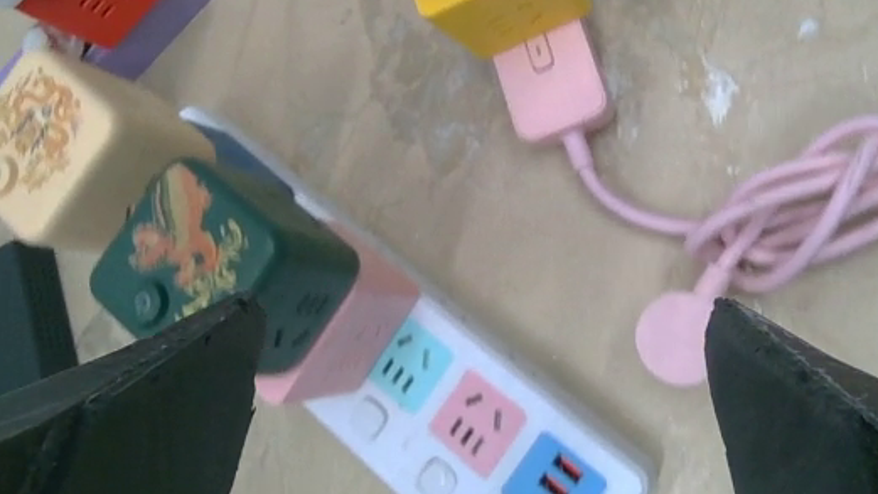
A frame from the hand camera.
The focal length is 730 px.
To line up with the gripper, the pink power block located at 371,314 must be moved to the right in this image.
In this shot, the vertical image direction of the pink power block located at 371,314 with respect to the white power strip located at 484,447 is up.
